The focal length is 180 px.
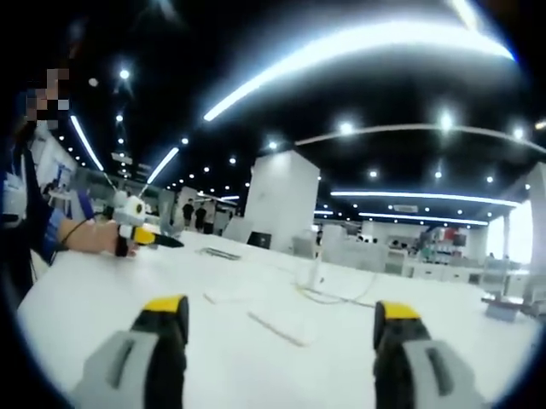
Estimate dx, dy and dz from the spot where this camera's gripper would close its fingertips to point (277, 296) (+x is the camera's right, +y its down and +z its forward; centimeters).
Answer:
(-1.1, 11.4, 22.4)

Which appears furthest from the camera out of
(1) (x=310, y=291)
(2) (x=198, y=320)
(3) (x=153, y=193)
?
(3) (x=153, y=193)

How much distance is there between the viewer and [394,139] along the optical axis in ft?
8.76

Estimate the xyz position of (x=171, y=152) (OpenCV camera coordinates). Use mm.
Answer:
(-2959, -1779, 4172)

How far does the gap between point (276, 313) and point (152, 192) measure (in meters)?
6.61

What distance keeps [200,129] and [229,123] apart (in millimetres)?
758

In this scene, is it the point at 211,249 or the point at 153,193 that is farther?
the point at 153,193

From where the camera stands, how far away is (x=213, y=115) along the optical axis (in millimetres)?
2594

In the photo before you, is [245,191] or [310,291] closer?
[310,291]

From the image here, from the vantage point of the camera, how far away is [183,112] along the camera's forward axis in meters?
2.71

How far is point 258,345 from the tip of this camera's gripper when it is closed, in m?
0.11

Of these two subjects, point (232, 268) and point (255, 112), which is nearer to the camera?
point (232, 268)

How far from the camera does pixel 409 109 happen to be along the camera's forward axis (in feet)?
5.93

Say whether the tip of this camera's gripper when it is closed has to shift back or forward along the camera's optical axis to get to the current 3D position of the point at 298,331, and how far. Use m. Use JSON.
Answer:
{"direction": "forward", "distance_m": 0.086}

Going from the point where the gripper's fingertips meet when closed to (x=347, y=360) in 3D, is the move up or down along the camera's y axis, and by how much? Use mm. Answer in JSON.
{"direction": "down", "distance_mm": 107}

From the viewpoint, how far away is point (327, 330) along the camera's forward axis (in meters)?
0.22

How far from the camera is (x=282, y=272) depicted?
2.021 feet

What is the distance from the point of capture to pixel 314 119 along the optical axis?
270.4 cm

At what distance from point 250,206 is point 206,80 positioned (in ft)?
9.17

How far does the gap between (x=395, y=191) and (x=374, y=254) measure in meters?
4.28

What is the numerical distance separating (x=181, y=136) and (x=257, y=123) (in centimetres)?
201.6

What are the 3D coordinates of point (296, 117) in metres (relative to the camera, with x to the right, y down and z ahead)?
(0.321, -1.700, 2.727)

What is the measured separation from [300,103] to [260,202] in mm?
2189

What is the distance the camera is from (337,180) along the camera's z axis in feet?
15.59

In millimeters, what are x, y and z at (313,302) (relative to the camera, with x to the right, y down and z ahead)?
(76, 182, 346)

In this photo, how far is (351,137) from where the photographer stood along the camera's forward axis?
9.873 feet

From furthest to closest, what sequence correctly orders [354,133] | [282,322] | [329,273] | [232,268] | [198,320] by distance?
[354,133]
[329,273]
[232,268]
[282,322]
[198,320]
